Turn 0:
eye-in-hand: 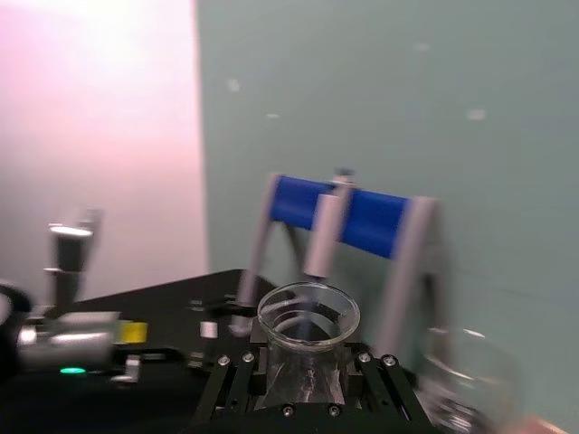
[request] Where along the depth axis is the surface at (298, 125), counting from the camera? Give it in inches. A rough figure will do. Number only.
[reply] 26
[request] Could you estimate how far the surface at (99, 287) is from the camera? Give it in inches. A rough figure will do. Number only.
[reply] 40
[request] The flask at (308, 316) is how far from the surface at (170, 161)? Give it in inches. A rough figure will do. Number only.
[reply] 38
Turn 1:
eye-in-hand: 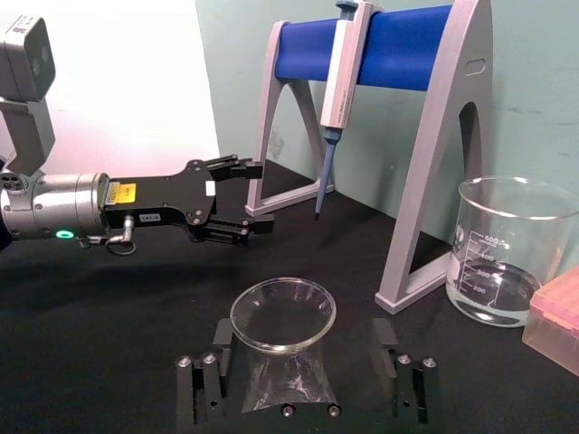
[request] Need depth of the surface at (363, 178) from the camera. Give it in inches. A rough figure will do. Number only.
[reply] 22
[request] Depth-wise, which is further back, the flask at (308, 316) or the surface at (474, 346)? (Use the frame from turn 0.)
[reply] surface at (474, 346)
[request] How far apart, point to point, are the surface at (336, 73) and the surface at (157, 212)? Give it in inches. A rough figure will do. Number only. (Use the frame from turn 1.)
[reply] 9
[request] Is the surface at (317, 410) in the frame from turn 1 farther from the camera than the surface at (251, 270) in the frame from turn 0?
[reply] no
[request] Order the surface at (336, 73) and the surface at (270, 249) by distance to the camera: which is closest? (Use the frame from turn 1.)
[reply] surface at (336, 73)
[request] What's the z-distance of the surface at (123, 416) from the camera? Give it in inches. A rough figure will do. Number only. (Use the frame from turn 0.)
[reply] 16
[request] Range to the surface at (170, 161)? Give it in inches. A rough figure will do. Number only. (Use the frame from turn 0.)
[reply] 41
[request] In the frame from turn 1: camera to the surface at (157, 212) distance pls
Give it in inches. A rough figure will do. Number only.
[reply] 12
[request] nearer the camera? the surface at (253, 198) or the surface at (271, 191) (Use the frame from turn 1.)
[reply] surface at (253, 198)
